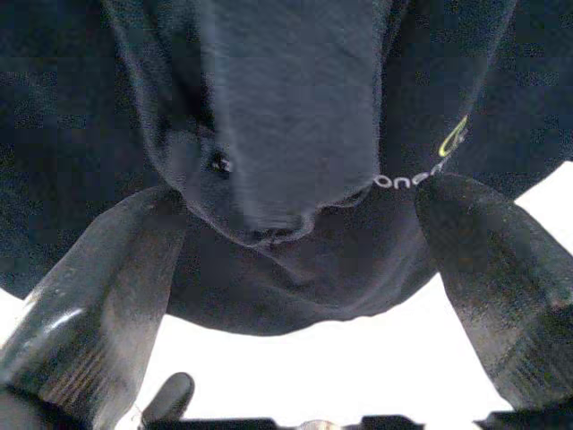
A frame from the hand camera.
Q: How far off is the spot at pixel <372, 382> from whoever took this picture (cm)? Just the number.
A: 69.4
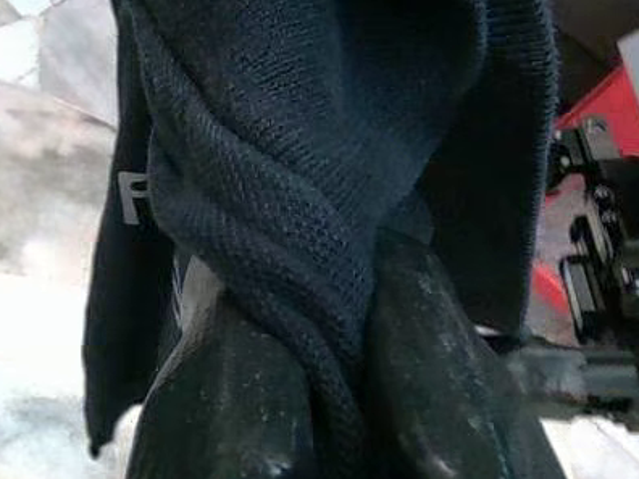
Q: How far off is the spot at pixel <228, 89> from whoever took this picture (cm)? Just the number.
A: 7.0
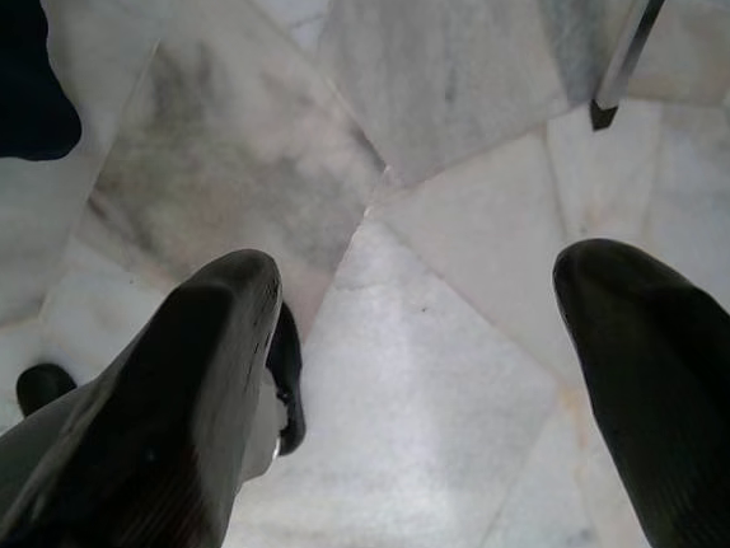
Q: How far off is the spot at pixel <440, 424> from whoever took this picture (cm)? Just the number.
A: 63.5
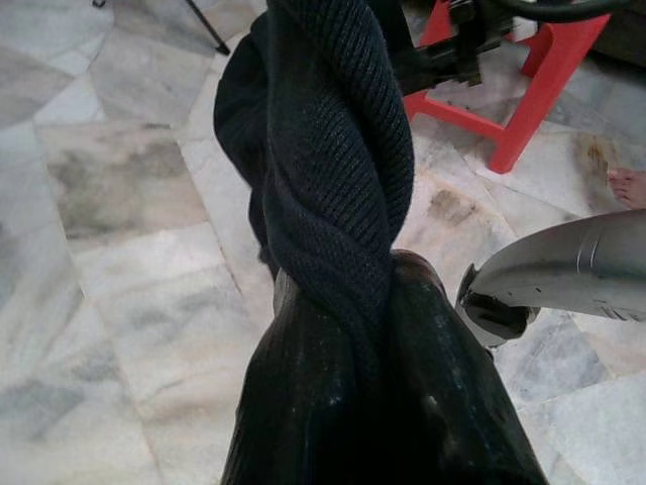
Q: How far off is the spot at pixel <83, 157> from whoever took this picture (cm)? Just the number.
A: 95.5
